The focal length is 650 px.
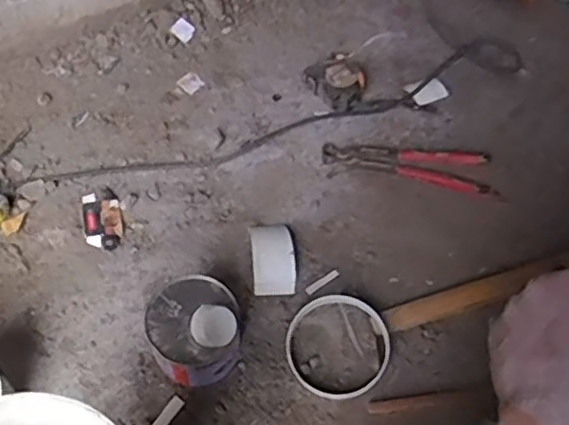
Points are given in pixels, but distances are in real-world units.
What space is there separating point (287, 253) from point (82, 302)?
0.855 feet

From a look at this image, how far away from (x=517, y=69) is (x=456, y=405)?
53.6 centimetres

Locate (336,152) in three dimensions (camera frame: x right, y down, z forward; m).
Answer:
(0.071, -0.082, 0.905)

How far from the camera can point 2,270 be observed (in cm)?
81.9

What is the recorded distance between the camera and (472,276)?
2.709 ft

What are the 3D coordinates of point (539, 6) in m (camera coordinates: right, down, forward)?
(0.390, -0.317, 1.023)

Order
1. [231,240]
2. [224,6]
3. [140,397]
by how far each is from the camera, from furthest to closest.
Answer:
1. [224,6]
2. [231,240]
3. [140,397]

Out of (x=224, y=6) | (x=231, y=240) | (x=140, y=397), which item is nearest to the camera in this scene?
(x=140, y=397)

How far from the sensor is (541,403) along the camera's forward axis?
35.8cm

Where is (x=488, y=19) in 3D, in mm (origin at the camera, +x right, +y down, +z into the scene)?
(319, -302, 1041)

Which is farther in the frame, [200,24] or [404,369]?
[200,24]

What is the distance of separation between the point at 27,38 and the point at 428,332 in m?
0.702

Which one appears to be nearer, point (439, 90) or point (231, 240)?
point (231, 240)

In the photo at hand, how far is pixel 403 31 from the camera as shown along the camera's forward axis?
1.041m

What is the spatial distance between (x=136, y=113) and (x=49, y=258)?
257 millimetres

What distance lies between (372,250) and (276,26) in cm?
43.1

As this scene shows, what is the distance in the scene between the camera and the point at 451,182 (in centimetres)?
89.1

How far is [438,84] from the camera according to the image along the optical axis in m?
0.981

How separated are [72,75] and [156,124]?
0.544ft

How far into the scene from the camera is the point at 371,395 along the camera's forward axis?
0.744 meters

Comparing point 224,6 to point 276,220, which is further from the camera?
point 224,6

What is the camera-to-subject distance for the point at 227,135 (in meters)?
0.936

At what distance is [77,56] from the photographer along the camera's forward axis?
0.994m
